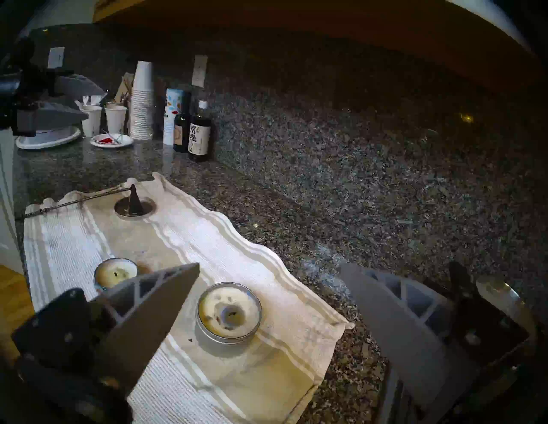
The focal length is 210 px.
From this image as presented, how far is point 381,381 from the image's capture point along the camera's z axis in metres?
0.249

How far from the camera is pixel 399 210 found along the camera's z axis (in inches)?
19.16

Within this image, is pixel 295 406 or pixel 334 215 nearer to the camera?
pixel 295 406

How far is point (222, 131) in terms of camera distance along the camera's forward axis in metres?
0.725

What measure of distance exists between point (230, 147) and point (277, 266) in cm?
50.5

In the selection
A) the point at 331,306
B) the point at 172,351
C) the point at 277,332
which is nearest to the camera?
the point at 172,351

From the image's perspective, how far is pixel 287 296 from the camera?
34.3cm

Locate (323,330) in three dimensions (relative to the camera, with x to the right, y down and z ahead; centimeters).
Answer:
(8.1, 18.2, 29.8)

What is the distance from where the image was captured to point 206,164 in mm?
737

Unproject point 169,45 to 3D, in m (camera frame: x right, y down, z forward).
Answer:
(-0.420, -0.684, 0.744)

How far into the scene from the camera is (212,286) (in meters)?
0.267

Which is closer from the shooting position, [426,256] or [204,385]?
[204,385]

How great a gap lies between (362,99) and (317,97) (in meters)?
0.114

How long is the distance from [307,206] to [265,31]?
1.722 feet

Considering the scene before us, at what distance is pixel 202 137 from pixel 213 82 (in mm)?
199

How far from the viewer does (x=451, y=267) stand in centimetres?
30.6

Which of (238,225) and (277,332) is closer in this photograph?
(277,332)

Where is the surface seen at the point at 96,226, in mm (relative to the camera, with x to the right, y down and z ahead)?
(-326, 31, 351)

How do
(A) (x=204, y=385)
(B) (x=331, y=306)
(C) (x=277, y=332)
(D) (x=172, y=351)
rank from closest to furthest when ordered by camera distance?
(A) (x=204, y=385)
(D) (x=172, y=351)
(C) (x=277, y=332)
(B) (x=331, y=306)

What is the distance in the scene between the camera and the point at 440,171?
412 mm

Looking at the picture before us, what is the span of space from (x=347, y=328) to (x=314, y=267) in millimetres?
137

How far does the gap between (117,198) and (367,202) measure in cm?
60.3

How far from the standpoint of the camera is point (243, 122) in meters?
0.664
